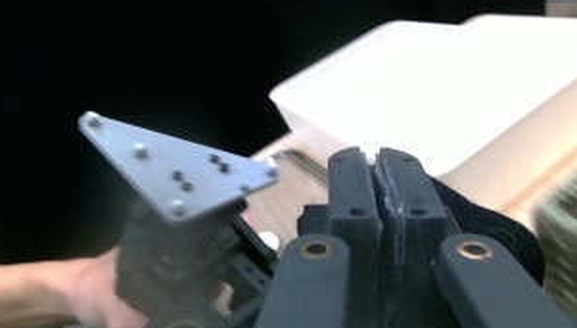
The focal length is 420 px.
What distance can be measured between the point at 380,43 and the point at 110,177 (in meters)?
0.968

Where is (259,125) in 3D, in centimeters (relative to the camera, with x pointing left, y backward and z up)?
(9.0, -138.0, 12.6)

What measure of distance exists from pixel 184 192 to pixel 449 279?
0.471 ft

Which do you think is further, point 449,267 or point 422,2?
point 422,2

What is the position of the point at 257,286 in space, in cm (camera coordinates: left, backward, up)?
(1.6, -22.9, -6.6)

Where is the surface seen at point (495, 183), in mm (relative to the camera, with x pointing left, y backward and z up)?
(-146, -281, -14)

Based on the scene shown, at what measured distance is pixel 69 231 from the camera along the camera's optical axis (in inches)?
49.17

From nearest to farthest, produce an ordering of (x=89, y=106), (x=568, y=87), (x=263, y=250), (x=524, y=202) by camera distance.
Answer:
(x=263, y=250) < (x=568, y=87) < (x=524, y=202) < (x=89, y=106)

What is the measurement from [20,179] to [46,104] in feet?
0.693

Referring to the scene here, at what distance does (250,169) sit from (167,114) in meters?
1.105

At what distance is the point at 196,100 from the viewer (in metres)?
1.271

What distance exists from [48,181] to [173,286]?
1.131m

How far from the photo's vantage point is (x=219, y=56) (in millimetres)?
1257

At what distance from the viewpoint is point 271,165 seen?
0.690ft

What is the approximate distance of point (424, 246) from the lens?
0.248 feet

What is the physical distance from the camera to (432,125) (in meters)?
0.419

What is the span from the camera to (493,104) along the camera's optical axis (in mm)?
402

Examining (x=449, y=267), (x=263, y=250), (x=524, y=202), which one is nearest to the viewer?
(x=449, y=267)

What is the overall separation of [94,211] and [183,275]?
1155 mm

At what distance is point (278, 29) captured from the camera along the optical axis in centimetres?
130.4

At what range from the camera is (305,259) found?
0.222ft

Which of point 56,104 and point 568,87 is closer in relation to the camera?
point 568,87

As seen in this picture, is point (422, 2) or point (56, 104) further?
point (422, 2)
